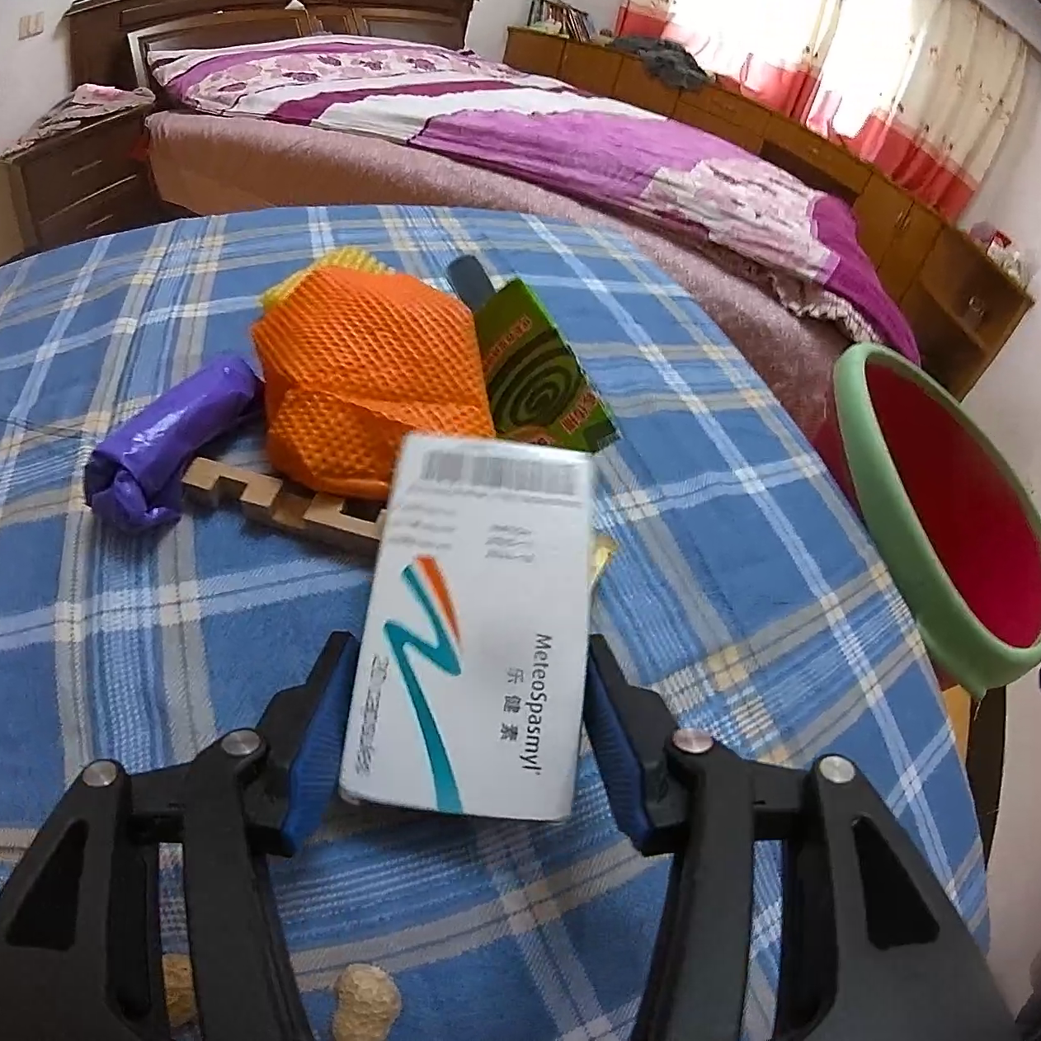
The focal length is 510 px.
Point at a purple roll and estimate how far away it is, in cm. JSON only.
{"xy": [173, 439], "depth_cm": 13.3}
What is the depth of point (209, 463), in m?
0.144
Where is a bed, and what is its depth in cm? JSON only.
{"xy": [479, 133], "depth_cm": 69.6}
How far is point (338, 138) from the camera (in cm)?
75.0
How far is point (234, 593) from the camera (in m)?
0.132
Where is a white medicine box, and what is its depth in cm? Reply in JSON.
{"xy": [479, 628], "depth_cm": 10.6}
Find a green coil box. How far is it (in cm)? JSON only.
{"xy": [545, 380], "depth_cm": 17.0}
